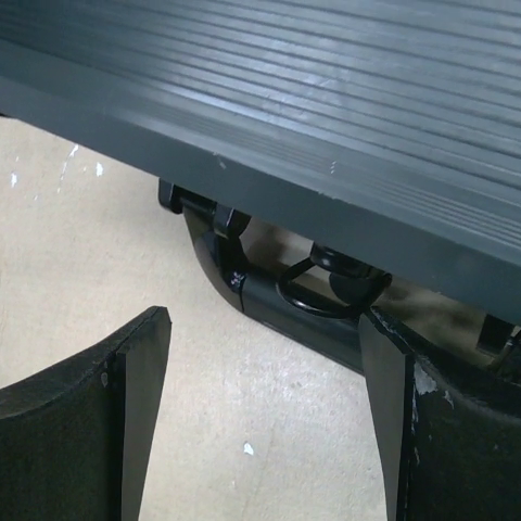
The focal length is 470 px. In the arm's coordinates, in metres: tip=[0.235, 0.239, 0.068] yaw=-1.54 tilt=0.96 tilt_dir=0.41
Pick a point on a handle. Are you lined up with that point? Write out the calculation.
Handle: at (229, 266)
Spot straight below the gripper: (308, 305)
Offset right in the image ≈ -0.034 m
Offset up in the image ≈ 0.015 m
Image right, in the arm's axes = (cos(yaw), sin(yaw)) = (cos(-1.54), sin(-1.54)) = (0.031, -1.000)
Image up, in the arm's axes = (-sin(yaw), cos(yaw)) = (1.000, 0.031)
Move = offset right × image right + offset up × image up = -0.034 × (0.031, -1.000) + 0.015 × (1.000, 0.031) = (0.014, 0.034) m
New position = tip + move = (0.235, 0.239) + (0.014, 0.034) = (0.249, 0.273) m
Distance to move = √(0.014² + 0.034²) = 0.037 m
Lined up (within 0.02 m)? 0.037 ≥ 0.02, so no
